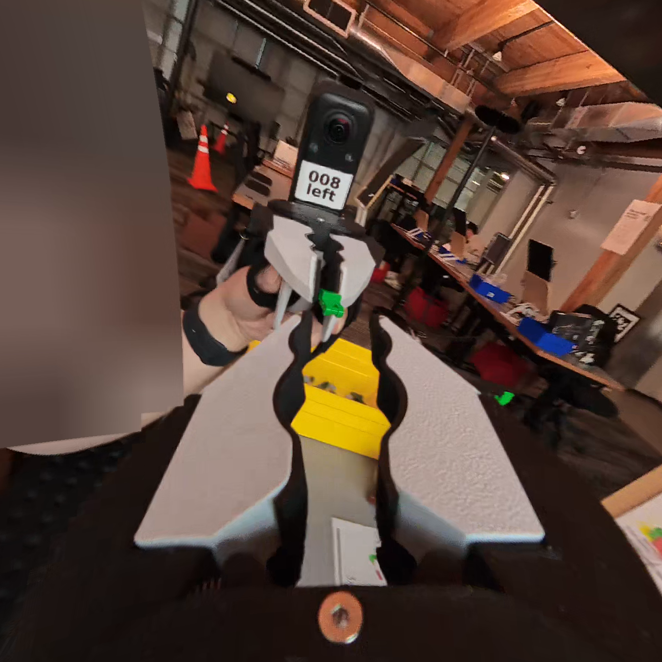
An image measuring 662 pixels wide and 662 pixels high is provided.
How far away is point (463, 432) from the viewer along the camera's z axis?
0.081m

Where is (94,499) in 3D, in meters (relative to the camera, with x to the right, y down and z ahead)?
(-0.043, 0.031, 0.070)

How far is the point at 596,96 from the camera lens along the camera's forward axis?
16.064 feet

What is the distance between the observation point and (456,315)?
4602 mm

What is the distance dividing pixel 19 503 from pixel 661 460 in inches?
207.26

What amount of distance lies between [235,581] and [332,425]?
0.563 metres

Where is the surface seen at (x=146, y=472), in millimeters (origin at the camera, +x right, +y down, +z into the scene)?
(-36, 28, 75)

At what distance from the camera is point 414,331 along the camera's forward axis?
3.798 meters

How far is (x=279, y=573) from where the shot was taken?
1.299 feet

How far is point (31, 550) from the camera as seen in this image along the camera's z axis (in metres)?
0.316

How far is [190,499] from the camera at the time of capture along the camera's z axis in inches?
2.73

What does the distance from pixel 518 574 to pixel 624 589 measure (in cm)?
1.5

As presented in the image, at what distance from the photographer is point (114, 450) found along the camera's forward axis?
16.91 inches

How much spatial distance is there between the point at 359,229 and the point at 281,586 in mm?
360

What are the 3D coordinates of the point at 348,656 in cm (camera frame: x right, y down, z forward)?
(0.2, 4.0, 4.5)

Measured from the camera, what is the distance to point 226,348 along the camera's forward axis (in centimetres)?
36.1
